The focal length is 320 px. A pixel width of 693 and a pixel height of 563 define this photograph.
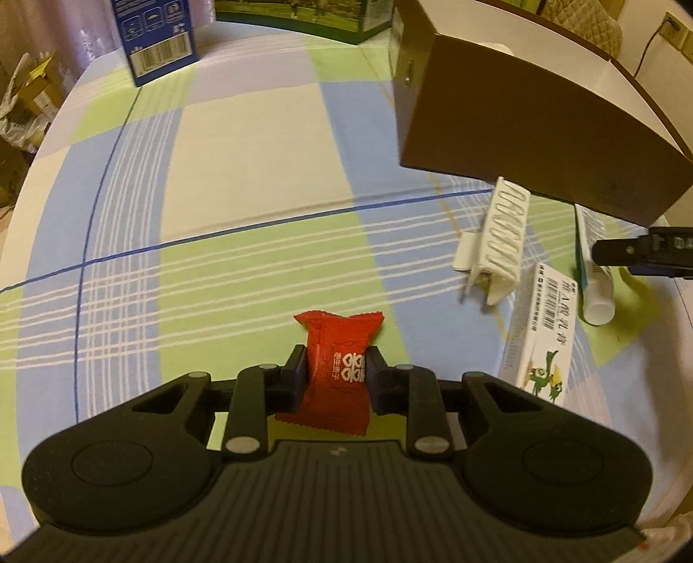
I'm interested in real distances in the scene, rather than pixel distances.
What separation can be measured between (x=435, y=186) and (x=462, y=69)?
105 mm

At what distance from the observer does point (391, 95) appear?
12.13 inches

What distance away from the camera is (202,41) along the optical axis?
0.363 m

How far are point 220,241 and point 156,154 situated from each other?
12.9cm

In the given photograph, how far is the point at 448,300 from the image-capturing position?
210 millimetres

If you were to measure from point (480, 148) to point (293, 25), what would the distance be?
1.170 ft

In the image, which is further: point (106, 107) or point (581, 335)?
point (106, 107)

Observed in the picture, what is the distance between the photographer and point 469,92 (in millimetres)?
181

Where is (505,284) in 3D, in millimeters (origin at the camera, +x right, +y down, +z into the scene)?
(98, 4, 174)

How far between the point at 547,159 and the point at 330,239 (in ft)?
0.640

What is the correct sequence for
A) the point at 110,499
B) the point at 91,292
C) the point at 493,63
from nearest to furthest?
the point at 110,499, the point at 493,63, the point at 91,292

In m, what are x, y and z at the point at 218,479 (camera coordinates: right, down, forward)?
(-0.022, 0.038, 0.049)

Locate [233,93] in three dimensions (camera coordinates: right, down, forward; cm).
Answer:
(-11.3, -19.7, 29.5)

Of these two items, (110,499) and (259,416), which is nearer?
(110,499)

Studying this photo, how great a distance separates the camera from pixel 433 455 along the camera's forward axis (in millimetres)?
58

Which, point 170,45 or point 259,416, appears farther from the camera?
point 170,45

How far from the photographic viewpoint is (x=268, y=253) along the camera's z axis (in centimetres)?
21.6

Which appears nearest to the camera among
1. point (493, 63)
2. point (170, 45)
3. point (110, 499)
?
point (110, 499)

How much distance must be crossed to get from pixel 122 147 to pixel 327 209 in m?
0.227

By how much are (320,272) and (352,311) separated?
33mm

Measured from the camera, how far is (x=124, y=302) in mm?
192

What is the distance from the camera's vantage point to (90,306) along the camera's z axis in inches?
7.36

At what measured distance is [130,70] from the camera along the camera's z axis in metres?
0.278
